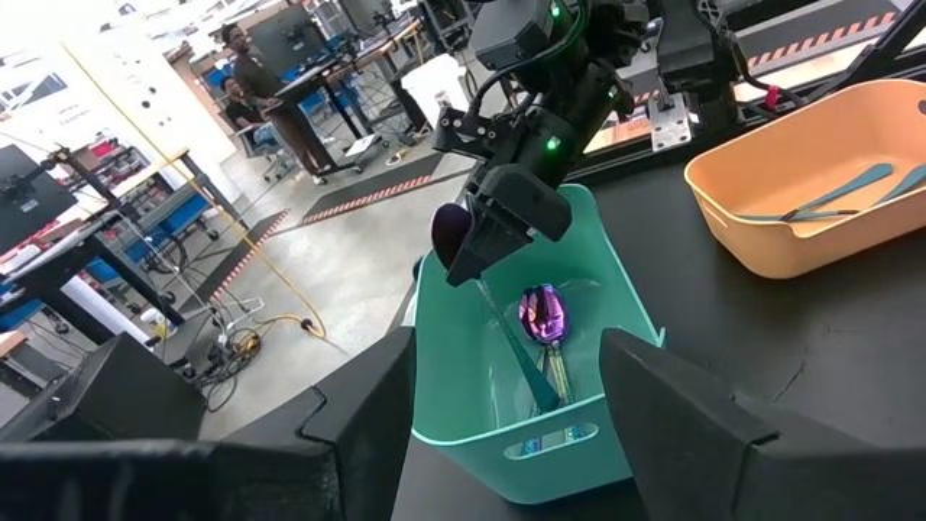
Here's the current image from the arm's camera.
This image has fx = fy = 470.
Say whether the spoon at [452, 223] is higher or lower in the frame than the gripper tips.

In the frame, the spoon at [452, 223] appears higher than the gripper tips.

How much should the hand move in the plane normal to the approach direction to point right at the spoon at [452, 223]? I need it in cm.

Shift 2.3 centimeters left and 4.3 centimeters down.

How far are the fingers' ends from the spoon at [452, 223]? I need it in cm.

The spoon at [452, 223] is 27.4 centimeters away.

